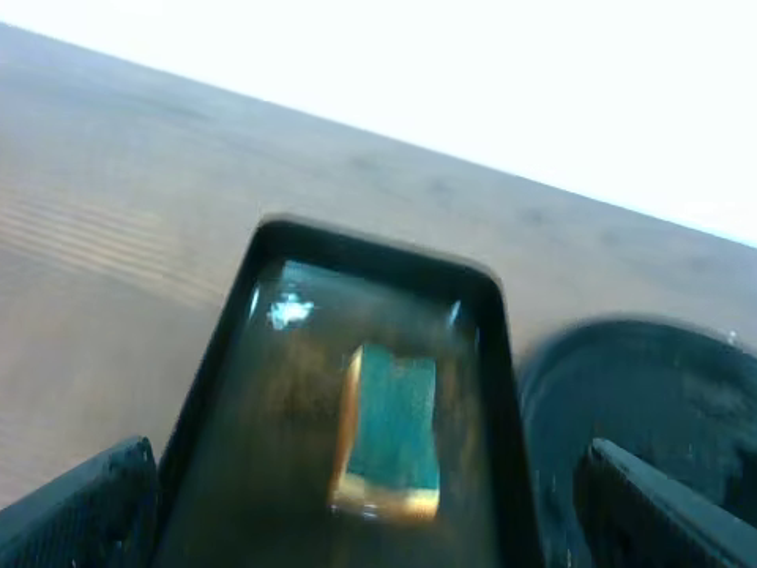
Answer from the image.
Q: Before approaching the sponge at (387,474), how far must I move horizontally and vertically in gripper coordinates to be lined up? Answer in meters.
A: Right by 0.011 m, down by 0.132 m
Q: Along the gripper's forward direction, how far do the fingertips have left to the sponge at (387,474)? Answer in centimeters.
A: 12.4 cm
